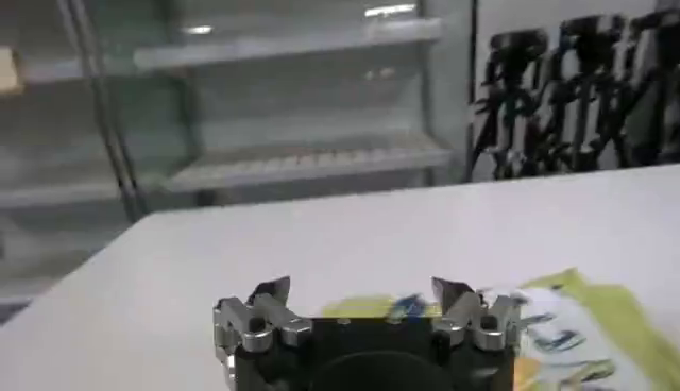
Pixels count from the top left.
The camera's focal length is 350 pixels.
Q1. does the spot at (490, 23) sit closer to the lens than the spot at (145, 200) does
Return JSON.
A1. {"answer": false}

Q2. Let me know the depth of the spot at (509, 173). Use cm. Return JSON.
A2. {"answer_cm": 117}

Q3. Distance from the spot at (128, 147) to the spot at (145, 200), in cm? Return JSON.
A3. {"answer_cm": 16}

